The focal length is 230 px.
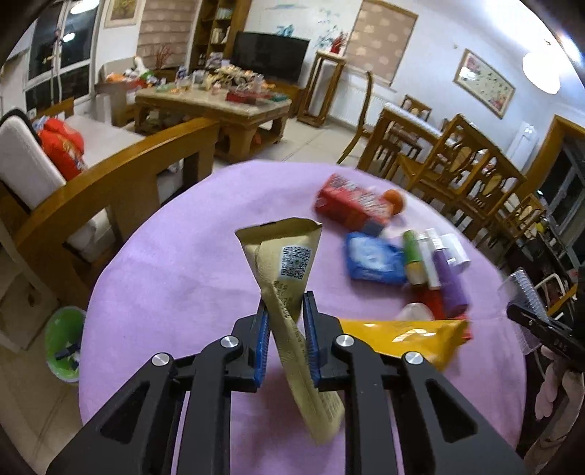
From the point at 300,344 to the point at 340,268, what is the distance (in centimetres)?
13.9

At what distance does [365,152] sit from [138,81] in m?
2.79

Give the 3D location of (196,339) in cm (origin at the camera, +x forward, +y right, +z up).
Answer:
(14.5, -6.6, -6.9)

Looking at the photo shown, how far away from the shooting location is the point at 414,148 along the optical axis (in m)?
2.37

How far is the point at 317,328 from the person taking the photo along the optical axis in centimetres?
8.8

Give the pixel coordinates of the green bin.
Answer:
[64, 344]

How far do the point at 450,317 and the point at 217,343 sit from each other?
0.21 meters

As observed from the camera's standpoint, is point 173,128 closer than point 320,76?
Yes

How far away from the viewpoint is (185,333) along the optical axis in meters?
0.14

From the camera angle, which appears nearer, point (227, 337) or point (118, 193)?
point (227, 337)

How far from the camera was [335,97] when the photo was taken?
9.310 feet

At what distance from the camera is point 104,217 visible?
609 mm

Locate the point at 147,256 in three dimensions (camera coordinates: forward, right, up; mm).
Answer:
(175, -125, -10)

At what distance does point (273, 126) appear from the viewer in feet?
6.64

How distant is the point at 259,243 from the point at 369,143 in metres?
1.96

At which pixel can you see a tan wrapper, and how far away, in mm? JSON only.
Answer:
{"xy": [282, 263], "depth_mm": 113}

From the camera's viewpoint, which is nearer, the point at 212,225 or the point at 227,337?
the point at 227,337

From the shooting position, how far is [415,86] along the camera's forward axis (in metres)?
2.29

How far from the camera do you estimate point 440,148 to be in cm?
108.4
